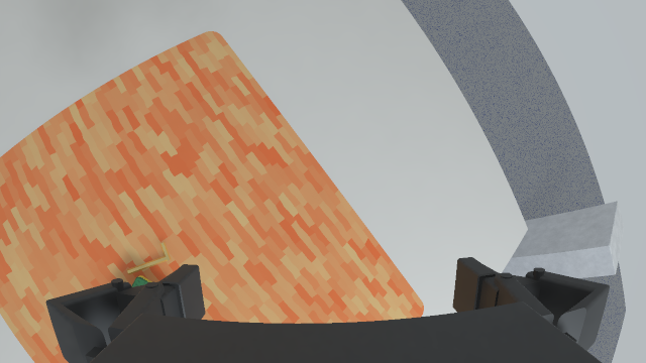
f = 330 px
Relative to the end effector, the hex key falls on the left.
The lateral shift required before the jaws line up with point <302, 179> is 25 millimeters left.
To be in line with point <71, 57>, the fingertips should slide 295 millimeters left.
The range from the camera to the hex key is 280 millimeters.
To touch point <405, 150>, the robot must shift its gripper 120 millimeters right, 60 millimeters up and 345 millimeters forward.
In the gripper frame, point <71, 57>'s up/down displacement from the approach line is 174 millimeters up.
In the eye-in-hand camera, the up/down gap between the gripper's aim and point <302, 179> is 24 millimeters up.
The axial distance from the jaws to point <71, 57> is 174 millimeters.
